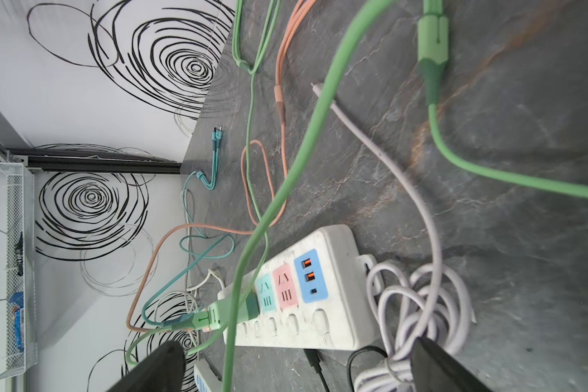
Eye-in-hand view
Prompt: What's the approach distance from the fingertips to the white power strip @ <315, 312>?
Response: Approximately 7.0 centimeters.

Prompt: can u tell if the white power strip @ <315, 312> is left or right of gripper
Response: Right.

